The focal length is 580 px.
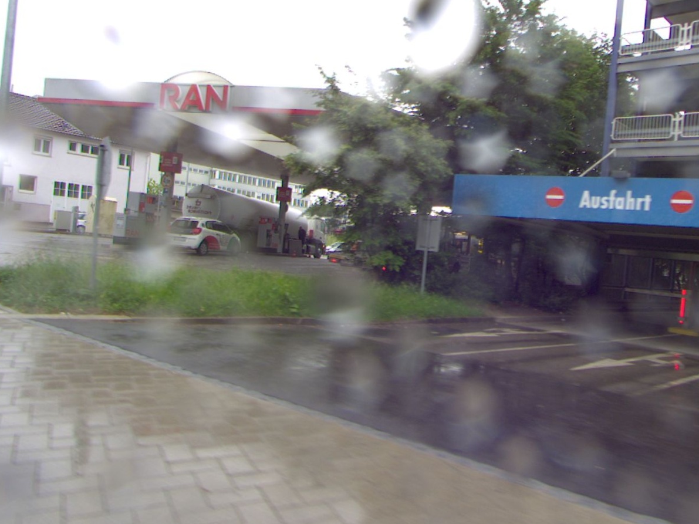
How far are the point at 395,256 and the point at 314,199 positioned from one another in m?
2.51

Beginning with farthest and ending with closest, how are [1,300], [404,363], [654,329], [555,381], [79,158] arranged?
[79,158]
[654,329]
[404,363]
[1,300]
[555,381]

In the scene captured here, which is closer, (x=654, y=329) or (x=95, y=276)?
(x=95, y=276)

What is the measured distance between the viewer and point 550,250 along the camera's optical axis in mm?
23676

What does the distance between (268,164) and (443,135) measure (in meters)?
14.8

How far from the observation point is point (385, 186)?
1380cm

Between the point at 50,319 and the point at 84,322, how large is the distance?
0.42 metres

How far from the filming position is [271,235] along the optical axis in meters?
33.8

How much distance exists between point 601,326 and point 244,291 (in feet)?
35.3

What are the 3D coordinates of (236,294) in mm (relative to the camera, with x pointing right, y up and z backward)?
(-1868, -523, -10072)

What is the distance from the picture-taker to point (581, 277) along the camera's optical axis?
2527cm

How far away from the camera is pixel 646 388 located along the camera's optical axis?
779 centimetres

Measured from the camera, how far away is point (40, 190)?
47.1 m

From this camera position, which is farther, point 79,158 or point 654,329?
point 79,158

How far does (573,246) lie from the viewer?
24.0 metres

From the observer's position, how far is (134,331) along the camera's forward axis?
834 centimetres

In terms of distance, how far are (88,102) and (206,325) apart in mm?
14598

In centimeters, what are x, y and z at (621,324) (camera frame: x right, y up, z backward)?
(858, -191, -1733)

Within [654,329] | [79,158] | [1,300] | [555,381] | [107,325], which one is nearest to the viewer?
[555,381]

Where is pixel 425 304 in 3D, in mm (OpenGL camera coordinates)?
(1733, -942, -13064)

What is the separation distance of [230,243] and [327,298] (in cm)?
1443

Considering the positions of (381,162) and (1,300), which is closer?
(1,300)

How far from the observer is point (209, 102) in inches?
762
